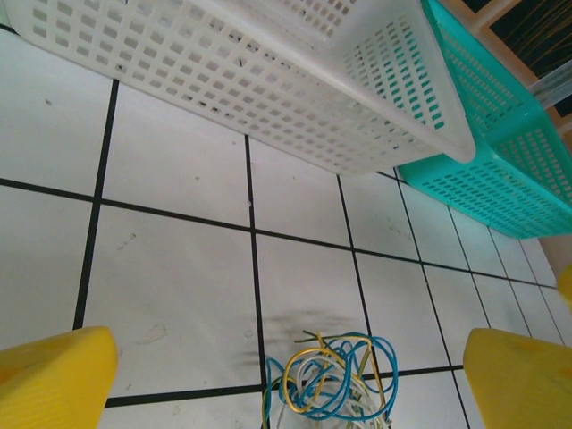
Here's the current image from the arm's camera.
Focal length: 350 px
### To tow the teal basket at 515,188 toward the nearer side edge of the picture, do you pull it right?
Yes

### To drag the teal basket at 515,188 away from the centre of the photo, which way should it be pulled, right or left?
Right

